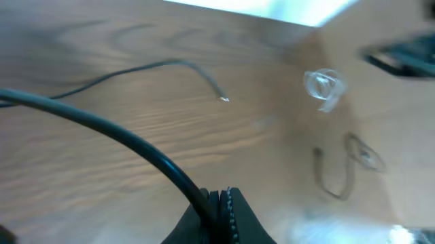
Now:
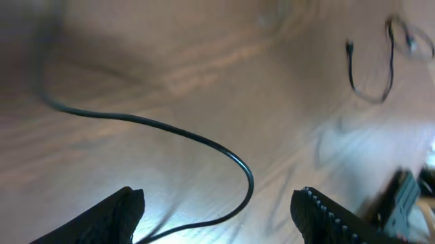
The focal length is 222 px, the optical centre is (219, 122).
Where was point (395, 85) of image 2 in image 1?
[353, 187]
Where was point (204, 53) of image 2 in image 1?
[216, 140]
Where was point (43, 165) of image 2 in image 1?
[97, 198]
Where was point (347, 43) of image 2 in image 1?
[316, 149]
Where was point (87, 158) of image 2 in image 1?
[125, 200]
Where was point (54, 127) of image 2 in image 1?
[111, 172]
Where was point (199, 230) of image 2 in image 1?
out of view
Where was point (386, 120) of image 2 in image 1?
[347, 216]
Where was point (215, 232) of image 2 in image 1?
out of view
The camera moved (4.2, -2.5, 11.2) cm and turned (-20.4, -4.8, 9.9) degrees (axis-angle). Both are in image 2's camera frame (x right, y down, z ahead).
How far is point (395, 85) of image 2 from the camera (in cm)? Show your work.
Same point in image 1: (353, 187)
Lens distortion: small
Corrected for the turn = (353, 187) rotated by (20.4, 4.8, -9.9) degrees = (379, 82)
Shift in x = 379 - 395 = -16 px
Pixels from centre = 379 - 219 = 160 px
Depth = (focal length * move right - pixels from centre * move ahead) / shift = (222 * 4.2 - 160 * 11.2) / (-16) = (932.4 - 1792) / (-16) = -859.6 / (-16) = 53.7 cm
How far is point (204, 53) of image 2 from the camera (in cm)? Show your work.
Same point in image 1: (216, 140)
Lens distortion: small
Corrected for the turn = (216, 140) rotated by (20.4, 4.8, -9.9) degrees = (231, 58)
Shift in x = 231 - 204 = 27 px
Pixels from centre = 231 - 219 = 12 px
Depth = (focal length * move right - pixels from centre * move ahead) / shift = (222 * 4.2 - 12 * 11.2) / 27 = (932.4 - 134.4) / 27 = 798 / 27 = 29.6 cm
